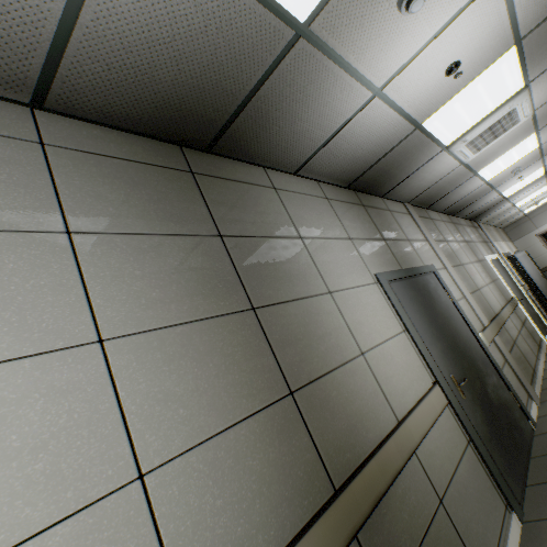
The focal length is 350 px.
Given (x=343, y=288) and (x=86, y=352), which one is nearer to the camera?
(x=86, y=352)

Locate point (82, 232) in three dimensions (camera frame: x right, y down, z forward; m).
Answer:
(-0.80, -0.18, 1.55)

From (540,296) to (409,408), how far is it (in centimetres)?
1133

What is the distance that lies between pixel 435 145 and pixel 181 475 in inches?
162

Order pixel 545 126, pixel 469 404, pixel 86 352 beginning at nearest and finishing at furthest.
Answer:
pixel 86 352
pixel 469 404
pixel 545 126

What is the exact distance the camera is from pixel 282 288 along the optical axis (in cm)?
225

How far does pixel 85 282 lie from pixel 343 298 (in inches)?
70.2

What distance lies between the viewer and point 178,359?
153 centimetres

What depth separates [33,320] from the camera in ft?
4.14

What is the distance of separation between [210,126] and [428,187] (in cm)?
413

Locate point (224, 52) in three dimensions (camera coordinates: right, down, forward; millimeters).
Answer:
(-251, -1165, 1808)

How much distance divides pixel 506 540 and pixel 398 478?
116 cm

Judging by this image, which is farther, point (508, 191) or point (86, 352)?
point (508, 191)

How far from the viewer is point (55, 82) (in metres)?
1.63

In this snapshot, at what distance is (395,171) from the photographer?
4.14 meters

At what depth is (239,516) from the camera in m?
1.37

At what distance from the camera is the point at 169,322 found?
62.9 inches

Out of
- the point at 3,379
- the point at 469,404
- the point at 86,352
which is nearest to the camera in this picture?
the point at 3,379

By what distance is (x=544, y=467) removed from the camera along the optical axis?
10.3 feet

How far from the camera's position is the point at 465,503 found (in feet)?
7.66

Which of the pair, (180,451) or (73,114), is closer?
(180,451)

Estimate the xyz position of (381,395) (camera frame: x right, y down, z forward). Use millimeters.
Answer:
(730, 812, 2347)

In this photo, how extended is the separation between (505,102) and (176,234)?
3.98m
